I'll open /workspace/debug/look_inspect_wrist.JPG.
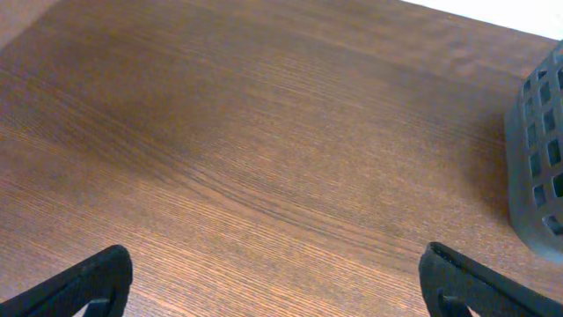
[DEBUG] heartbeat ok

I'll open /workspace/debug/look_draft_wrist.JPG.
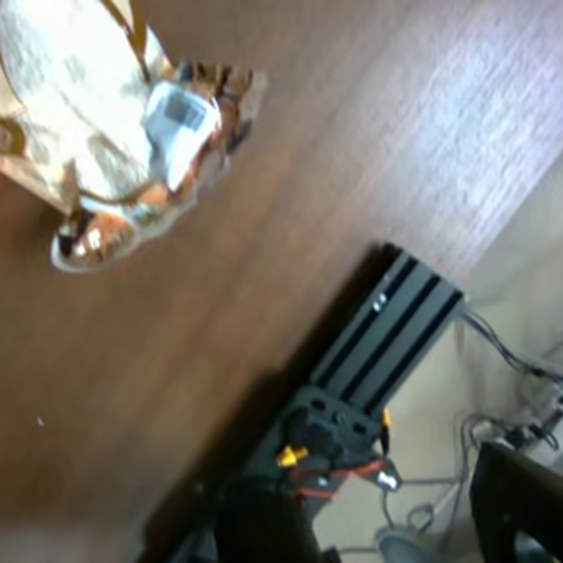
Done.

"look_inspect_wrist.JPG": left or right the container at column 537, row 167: Right.
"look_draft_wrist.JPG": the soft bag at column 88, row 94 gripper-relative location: Left 7 centimeters / up 5 centimeters / forward 21 centimeters.
